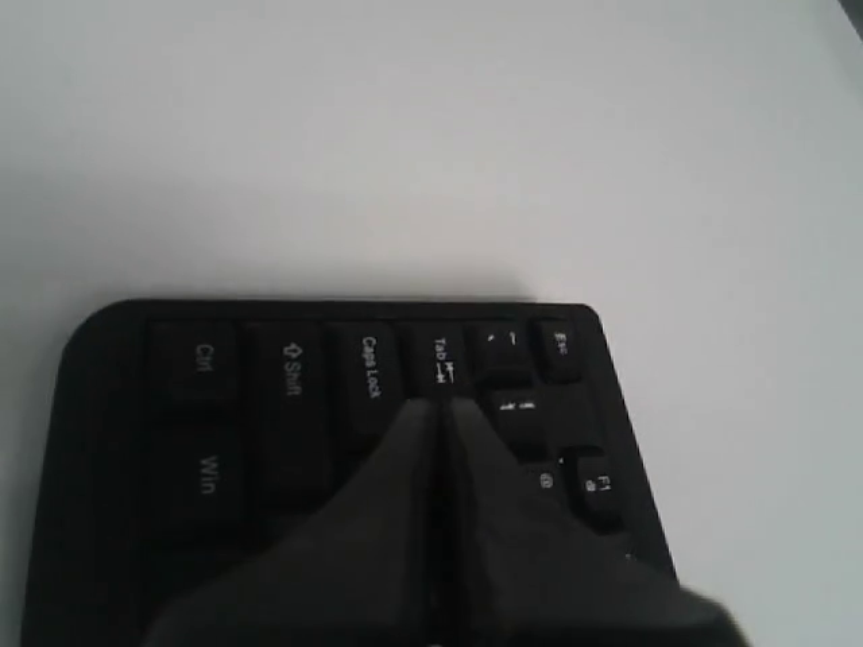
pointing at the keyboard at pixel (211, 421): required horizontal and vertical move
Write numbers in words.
forty-seven millimetres left / one millimetre up
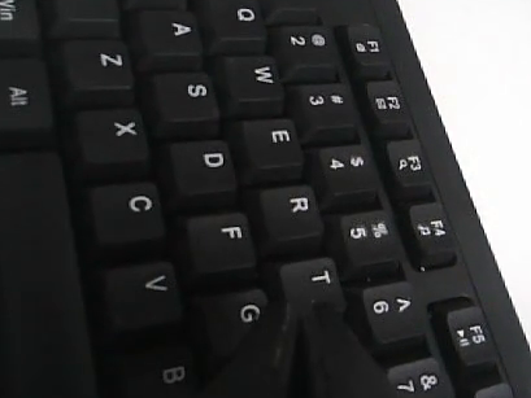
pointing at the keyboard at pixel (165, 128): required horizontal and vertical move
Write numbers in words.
thirty millimetres left / thirty-seven millimetres up
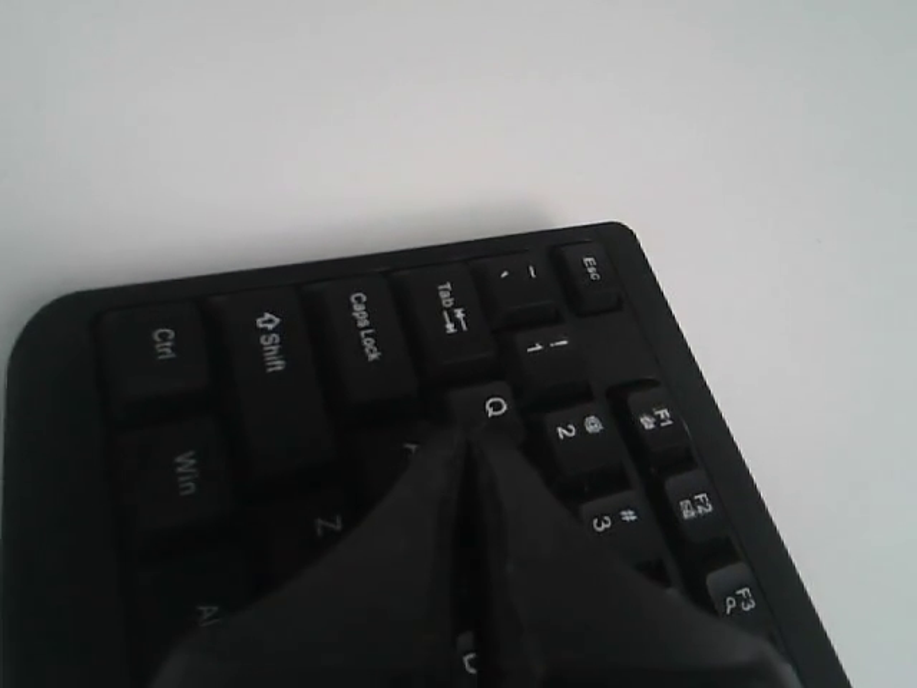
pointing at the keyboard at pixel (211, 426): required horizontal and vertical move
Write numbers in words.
forty-five millimetres left / eleven millimetres up
